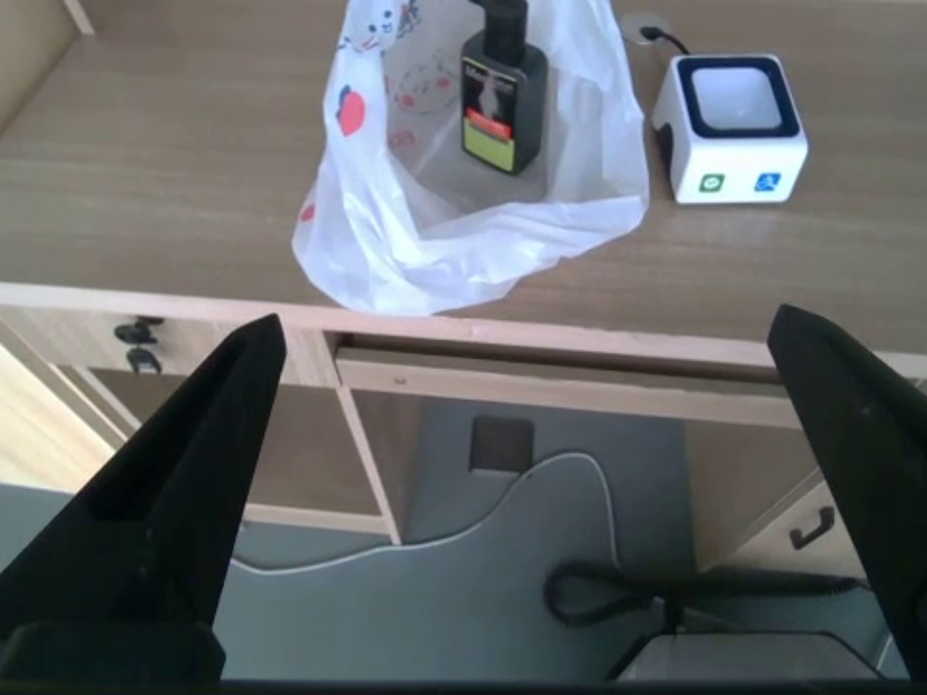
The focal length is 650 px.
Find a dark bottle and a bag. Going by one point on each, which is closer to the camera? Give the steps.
Dark bottle: at (501, 60), depth ≈ 47.3 cm
Bag: at (423, 230), depth ≈ 37.5 cm
Comparison: 37.5 < 47.3
Answer: bag
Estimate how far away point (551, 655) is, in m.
1.00
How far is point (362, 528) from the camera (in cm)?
108.4
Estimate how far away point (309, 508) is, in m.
1.03
